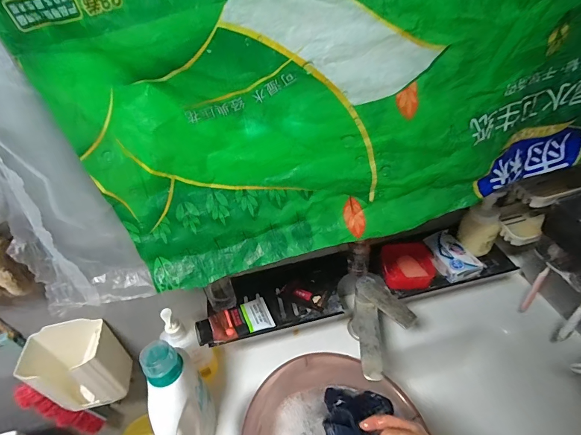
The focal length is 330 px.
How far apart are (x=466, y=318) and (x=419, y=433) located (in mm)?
416

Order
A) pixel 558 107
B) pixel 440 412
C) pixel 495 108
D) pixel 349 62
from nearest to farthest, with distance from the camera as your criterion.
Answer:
pixel 349 62 → pixel 495 108 → pixel 558 107 → pixel 440 412

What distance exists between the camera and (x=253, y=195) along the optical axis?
13.91 inches

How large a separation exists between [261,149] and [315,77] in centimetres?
8.4

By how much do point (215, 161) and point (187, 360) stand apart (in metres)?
0.37

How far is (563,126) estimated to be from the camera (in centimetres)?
40.4

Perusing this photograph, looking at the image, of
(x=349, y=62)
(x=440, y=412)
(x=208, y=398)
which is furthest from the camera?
(x=440, y=412)

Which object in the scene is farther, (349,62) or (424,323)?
(424,323)

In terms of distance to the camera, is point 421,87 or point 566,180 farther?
point 566,180

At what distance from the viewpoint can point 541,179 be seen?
659 mm

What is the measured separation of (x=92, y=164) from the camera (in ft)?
0.91

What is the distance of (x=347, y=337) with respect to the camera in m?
0.73

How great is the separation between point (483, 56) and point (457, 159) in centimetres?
10.4

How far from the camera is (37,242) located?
1.034 feet

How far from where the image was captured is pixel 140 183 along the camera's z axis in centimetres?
30.8

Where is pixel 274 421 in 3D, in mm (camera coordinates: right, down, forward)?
(-33, 400, 652)

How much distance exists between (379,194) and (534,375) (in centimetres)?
61.4

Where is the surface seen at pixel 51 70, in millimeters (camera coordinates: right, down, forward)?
(-182, -112, 248)

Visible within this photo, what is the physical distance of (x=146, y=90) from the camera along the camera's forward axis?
0.27 metres

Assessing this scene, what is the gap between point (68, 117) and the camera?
0.854 ft

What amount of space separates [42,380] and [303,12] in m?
0.72

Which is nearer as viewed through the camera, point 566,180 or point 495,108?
point 495,108

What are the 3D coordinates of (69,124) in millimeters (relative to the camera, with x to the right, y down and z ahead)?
(-177, -74, 262)
